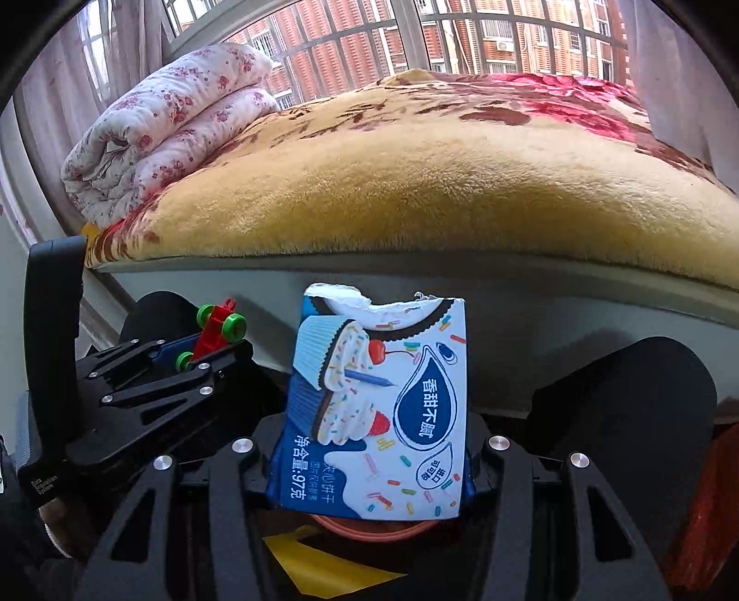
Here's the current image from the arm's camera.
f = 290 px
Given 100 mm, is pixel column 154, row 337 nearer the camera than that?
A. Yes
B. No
B
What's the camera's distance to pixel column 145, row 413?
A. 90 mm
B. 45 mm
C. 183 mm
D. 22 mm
A
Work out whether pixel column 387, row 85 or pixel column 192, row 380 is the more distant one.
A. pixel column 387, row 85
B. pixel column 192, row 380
A
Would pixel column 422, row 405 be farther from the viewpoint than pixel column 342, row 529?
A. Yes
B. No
B
